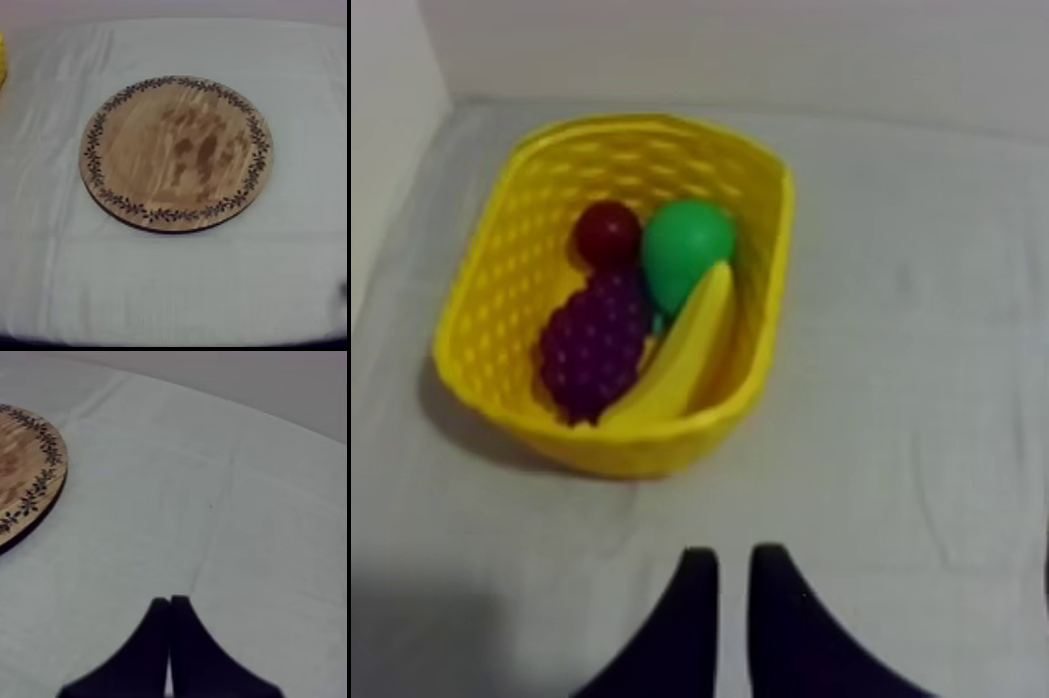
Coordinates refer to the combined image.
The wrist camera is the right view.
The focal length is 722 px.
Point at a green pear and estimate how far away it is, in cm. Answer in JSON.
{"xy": [687, 244], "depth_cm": 46.0}
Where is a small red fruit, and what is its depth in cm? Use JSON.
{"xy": [607, 233], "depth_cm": 48.4}
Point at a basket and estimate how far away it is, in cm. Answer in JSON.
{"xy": [632, 136], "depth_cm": 46.6}
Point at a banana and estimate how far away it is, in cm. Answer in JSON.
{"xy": [687, 353], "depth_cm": 44.2}
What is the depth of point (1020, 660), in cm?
38.8
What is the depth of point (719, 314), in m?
0.45
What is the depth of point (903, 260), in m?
0.53
